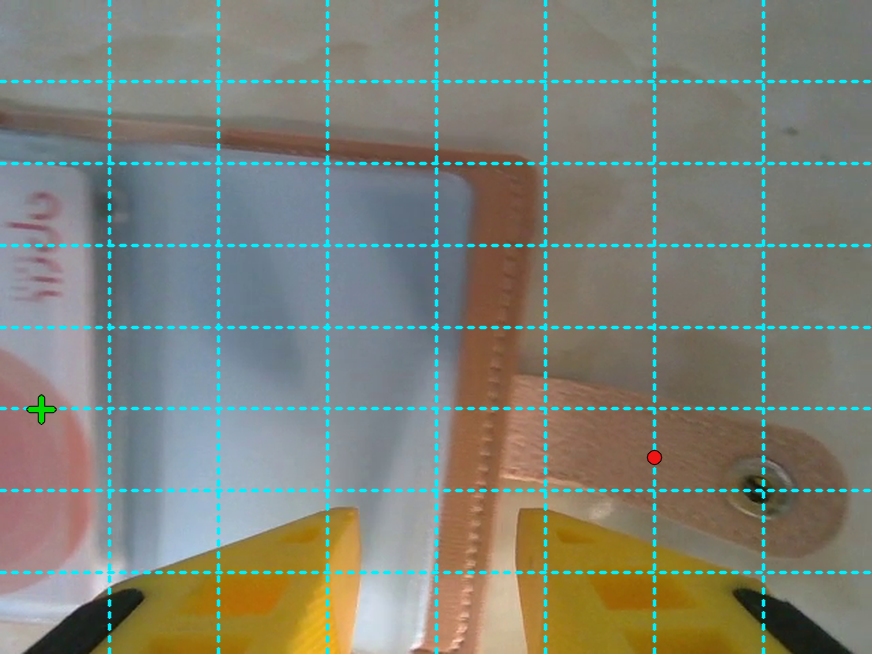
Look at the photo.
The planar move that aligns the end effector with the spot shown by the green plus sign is 7.6 centimeters left and 1.5 centimeters up.
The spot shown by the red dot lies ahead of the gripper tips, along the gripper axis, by 1.5 centimeters.
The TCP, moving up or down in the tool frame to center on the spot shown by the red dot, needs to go 0.5 centimeters up.
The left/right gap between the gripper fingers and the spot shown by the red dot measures 4.2 centimeters right.
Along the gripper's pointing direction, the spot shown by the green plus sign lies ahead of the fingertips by 1.6 centimeters.
